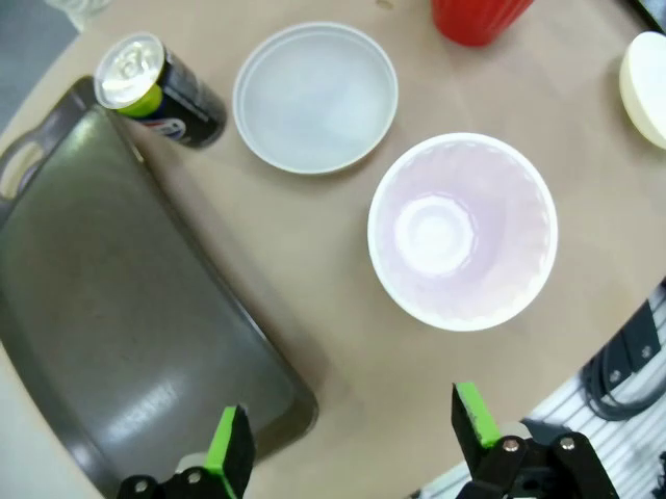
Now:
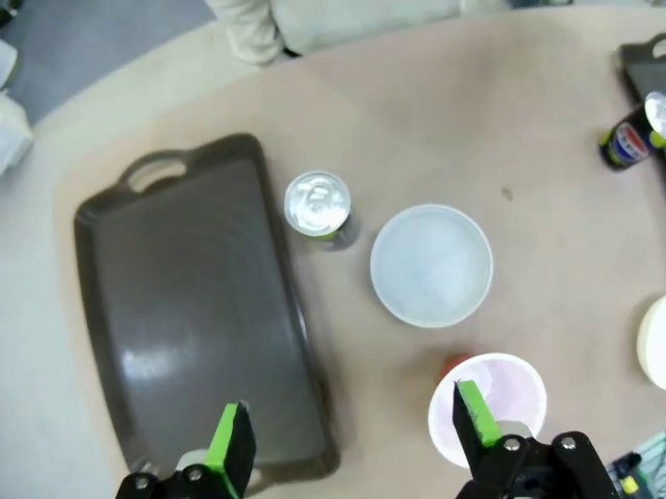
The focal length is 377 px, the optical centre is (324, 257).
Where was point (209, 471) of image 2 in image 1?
on the gripper
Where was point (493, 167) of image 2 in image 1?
out of view
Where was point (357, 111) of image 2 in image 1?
out of view
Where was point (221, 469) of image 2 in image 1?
on the gripper
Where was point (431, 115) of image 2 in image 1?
out of view
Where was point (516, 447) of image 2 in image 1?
on the gripper
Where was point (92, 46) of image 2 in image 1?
out of view
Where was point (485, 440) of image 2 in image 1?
on the gripper
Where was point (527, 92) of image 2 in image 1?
out of view
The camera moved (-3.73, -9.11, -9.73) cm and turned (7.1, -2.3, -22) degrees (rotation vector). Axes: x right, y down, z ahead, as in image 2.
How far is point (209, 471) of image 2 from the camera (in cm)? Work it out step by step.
Same point in image 1: it moves with the camera, so can't triangulate
Estimated depth ~ 9.2 cm
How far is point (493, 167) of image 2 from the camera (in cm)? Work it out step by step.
Same point in image 1: out of view, so can't triangulate
Estimated depth ~ 40.1 cm
